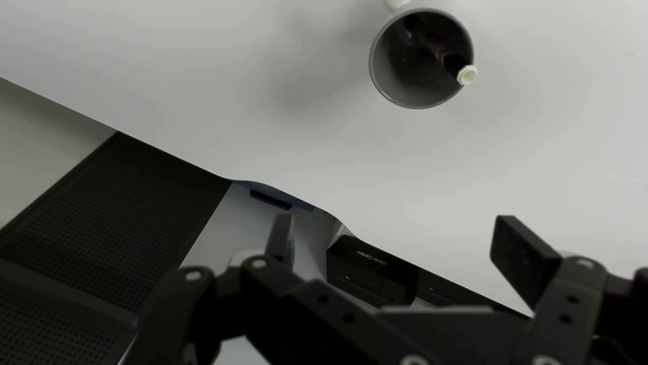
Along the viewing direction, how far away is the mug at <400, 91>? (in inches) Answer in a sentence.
From the viewpoint of this photo, the mug at <400, 91> is 13 inches away.

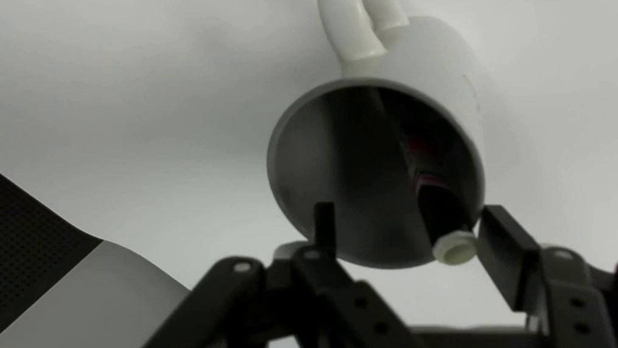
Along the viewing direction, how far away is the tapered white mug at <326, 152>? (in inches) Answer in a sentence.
From the viewpoint of this photo, the tapered white mug at <326, 152> is 9 inches away.

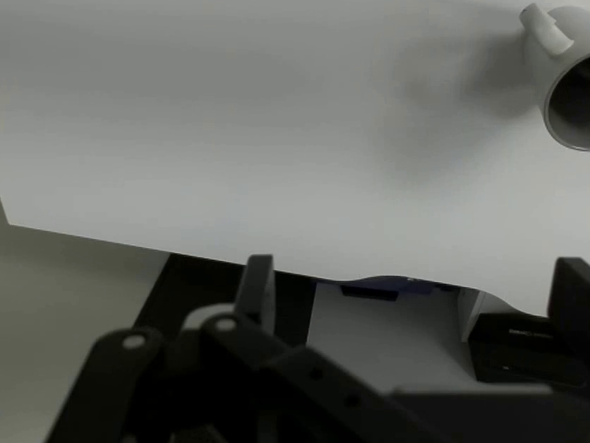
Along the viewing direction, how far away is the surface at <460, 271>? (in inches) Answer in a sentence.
From the viewpoint of this photo, the surface at <460, 271> is 27 inches away.

